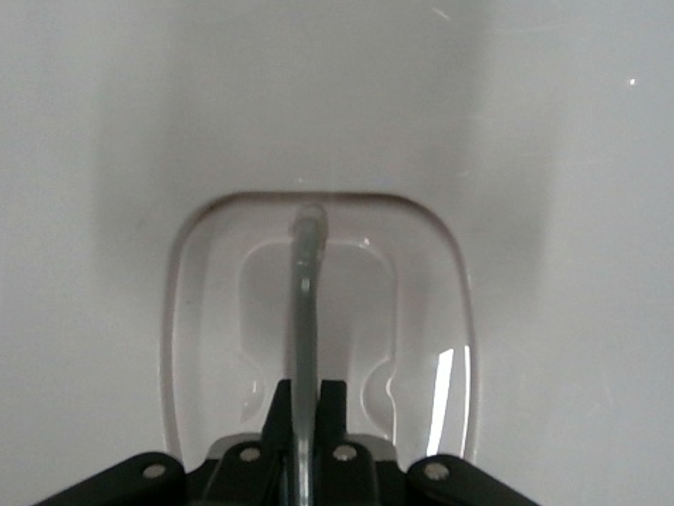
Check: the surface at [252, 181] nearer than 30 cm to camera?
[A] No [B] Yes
[B]
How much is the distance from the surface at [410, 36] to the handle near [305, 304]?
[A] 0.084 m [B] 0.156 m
[A]
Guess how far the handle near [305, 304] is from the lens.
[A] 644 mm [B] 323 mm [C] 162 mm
[C]
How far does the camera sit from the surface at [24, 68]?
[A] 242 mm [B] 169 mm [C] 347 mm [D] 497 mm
[B]
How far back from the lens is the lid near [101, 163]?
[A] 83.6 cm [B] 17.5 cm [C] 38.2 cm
[B]
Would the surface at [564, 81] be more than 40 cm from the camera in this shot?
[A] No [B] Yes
[A]
